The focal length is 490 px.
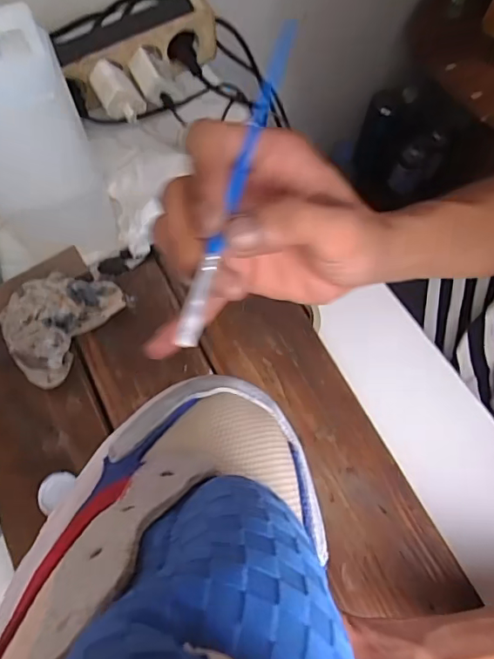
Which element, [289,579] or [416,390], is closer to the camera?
[289,579]

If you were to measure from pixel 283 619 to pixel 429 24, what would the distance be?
1.176 metres

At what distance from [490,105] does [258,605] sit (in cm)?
89.3

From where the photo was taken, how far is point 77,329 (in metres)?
0.398

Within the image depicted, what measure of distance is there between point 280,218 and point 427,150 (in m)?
1.030

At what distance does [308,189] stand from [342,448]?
202 millimetres

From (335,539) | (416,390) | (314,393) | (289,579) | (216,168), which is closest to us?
(289,579)

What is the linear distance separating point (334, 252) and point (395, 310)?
238mm

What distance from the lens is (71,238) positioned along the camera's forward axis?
0.450 m

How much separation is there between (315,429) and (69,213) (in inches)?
10.96

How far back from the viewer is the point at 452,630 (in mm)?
220

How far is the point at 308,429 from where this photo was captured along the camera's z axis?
369mm

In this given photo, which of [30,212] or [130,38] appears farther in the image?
[130,38]

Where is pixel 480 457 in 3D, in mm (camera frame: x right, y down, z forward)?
(201, 113, 423)

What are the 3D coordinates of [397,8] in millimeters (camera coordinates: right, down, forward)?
(273, -581, 972)

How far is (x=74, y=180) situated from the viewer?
1.353ft

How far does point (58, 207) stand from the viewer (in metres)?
0.420

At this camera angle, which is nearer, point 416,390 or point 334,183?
point 334,183

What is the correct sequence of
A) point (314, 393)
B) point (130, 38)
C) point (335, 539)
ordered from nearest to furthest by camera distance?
point (335, 539), point (314, 393), point (130, 38)

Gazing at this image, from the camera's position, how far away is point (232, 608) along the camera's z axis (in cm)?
7.2

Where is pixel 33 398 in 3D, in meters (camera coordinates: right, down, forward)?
(-0.173, 0.058, 0.383)

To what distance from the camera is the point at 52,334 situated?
14.64 inches

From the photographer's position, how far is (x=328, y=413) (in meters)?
0.378
